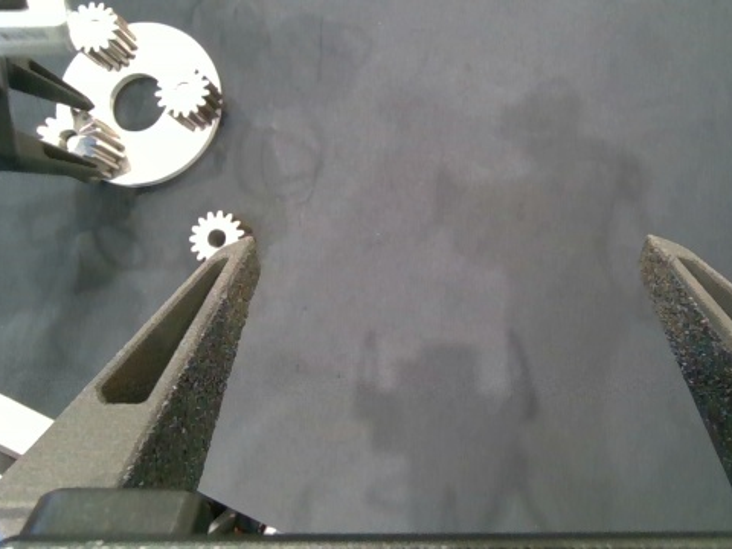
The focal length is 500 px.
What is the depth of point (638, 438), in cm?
35.9
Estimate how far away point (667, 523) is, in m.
0.351
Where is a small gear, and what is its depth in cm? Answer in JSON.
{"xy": [218, 231], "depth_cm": 37.4}
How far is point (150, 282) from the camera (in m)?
0.397
